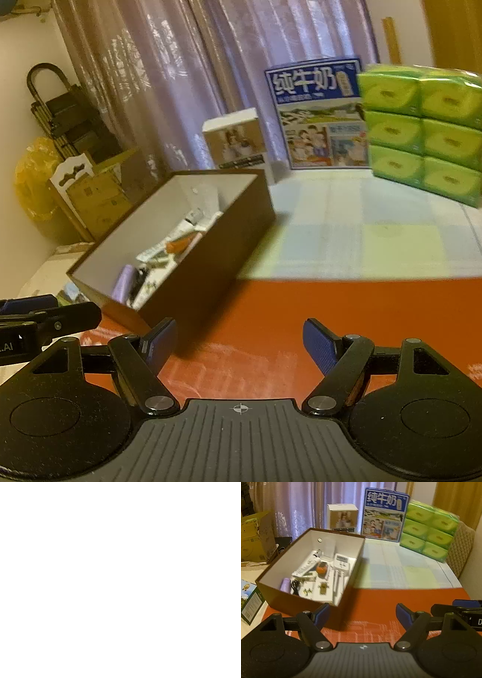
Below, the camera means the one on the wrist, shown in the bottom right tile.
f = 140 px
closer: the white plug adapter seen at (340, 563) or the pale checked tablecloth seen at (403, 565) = The white plug adapter
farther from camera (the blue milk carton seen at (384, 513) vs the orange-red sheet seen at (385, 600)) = The blue milk carton
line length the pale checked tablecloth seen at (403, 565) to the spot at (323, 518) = 48.6 inches
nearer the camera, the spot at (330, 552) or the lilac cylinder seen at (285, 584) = The lilac cylinder seen at (285, 584)
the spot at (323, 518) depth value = 56.6 inches
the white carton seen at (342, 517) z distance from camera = 22.6 inches
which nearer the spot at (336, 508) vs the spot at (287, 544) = The spot at (336, 508)
